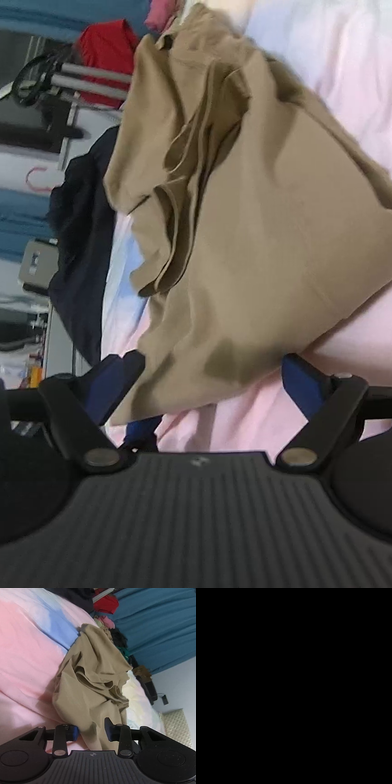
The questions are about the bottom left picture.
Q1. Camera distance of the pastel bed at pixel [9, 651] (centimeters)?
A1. Roughly 12.0 cm.

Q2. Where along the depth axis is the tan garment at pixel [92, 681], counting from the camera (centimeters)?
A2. Somewhere near 23.5 cm.

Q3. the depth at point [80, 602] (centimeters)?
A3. That's 41.5 cm.

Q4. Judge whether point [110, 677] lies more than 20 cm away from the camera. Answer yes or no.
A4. yes

